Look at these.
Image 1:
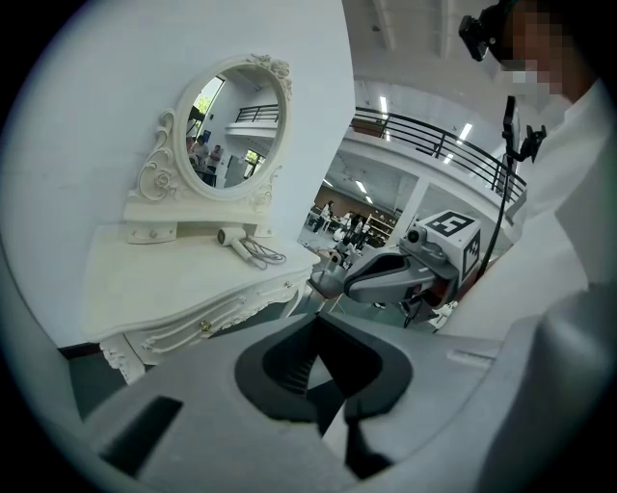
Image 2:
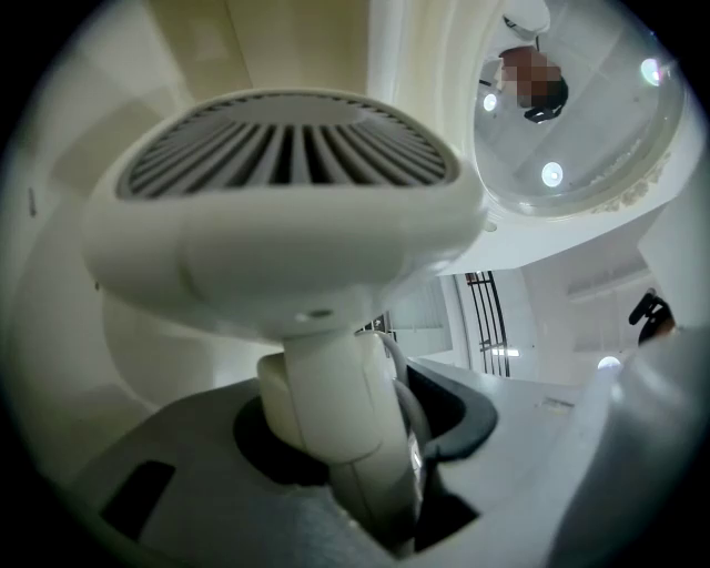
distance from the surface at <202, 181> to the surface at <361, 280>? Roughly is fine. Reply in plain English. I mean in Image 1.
Roughly 30 in.
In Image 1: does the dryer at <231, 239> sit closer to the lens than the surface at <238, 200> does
yes
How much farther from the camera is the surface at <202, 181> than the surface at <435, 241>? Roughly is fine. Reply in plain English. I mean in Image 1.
Close to 16 in.
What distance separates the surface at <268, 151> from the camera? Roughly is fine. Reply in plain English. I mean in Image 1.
Around 30 in.
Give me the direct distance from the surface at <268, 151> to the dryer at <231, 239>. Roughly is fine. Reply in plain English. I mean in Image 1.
I'd say 22 in.
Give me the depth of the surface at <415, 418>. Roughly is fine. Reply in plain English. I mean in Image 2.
Maybe 2 in.
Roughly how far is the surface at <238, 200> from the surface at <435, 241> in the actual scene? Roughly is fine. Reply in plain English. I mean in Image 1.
Straight line: 34 in.
